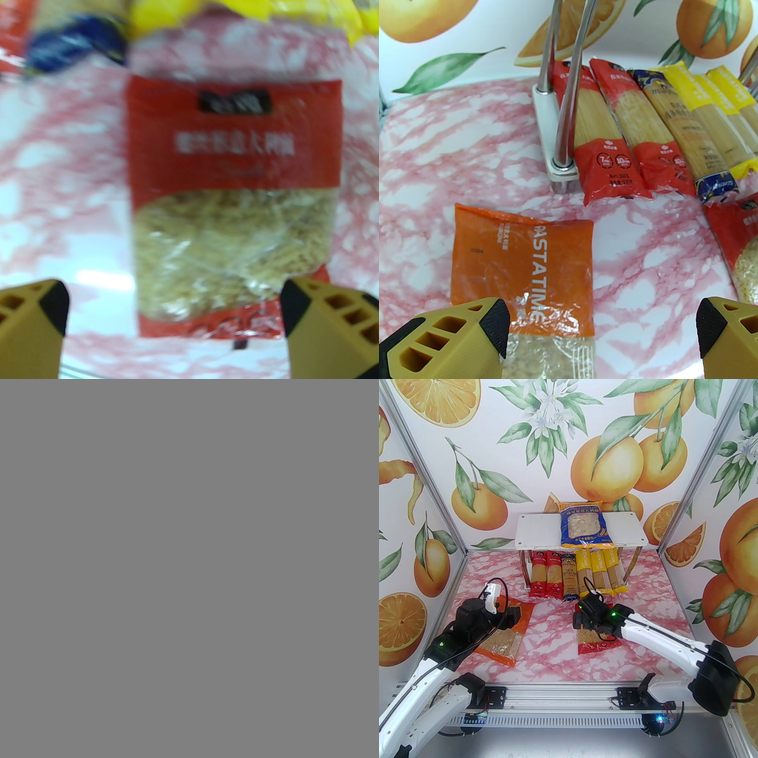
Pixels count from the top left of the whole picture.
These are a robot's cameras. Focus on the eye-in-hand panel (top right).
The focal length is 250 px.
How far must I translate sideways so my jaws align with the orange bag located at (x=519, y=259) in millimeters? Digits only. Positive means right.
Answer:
-78
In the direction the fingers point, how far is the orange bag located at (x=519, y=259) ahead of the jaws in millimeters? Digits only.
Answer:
137
